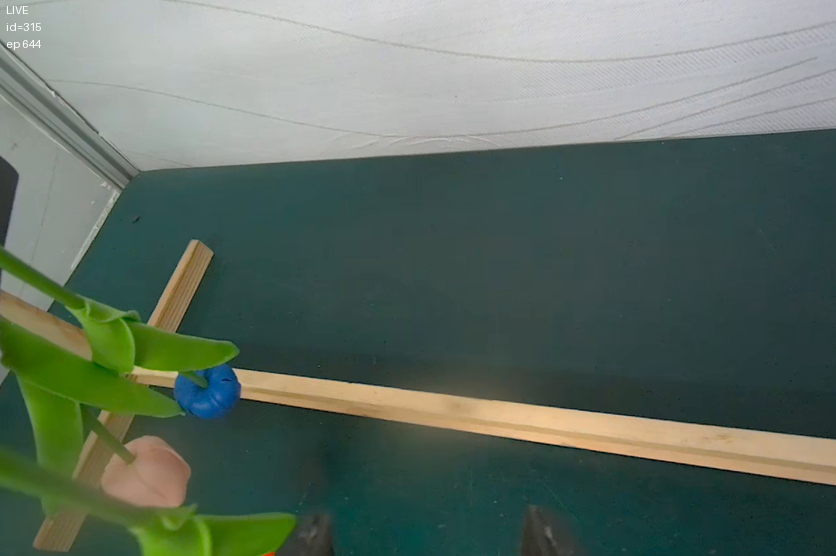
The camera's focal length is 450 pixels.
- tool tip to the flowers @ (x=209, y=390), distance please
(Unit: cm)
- ~24.4 centimetres
